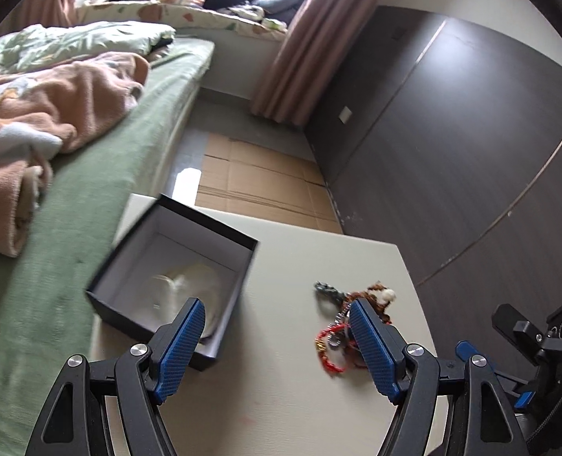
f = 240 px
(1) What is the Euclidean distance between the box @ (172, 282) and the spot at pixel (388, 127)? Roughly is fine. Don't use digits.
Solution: one hundred six centimetres
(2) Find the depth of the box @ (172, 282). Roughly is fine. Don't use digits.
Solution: eighteen centimetres
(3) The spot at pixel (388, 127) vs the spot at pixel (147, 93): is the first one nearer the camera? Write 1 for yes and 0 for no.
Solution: 0
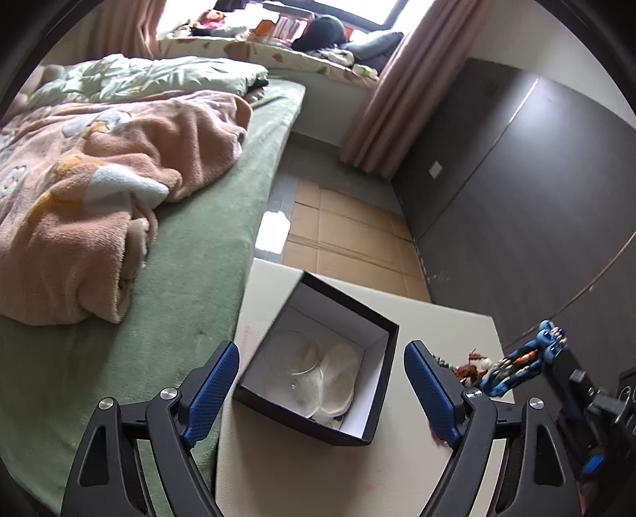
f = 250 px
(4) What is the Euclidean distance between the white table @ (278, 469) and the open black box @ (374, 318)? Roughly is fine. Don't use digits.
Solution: sixteen centimetres
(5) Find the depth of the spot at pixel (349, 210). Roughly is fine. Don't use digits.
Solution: one hundred twenty-four centimetres
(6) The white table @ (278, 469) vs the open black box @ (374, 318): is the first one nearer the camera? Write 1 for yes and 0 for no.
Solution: 1
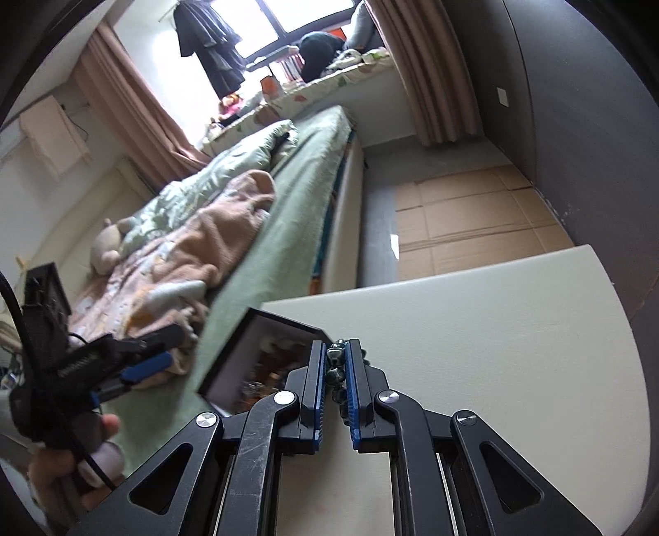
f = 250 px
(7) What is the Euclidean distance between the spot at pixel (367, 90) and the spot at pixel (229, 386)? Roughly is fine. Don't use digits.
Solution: one hundred sixty-two centimetres
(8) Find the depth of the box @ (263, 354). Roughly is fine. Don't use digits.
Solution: twenty-seven centimetres
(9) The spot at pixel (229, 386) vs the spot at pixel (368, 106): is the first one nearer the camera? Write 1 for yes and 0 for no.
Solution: 1
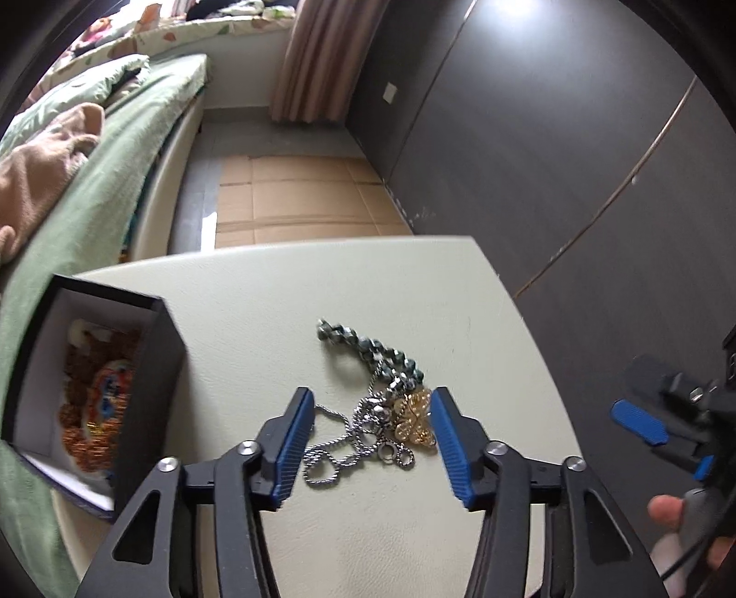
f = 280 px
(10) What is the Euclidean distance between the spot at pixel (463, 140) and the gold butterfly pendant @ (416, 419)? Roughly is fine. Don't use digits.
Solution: eighty-two centimetres
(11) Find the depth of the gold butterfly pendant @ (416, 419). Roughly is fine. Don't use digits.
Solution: eighteen centimetres
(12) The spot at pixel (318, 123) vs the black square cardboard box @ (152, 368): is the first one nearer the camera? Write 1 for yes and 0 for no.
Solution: 0
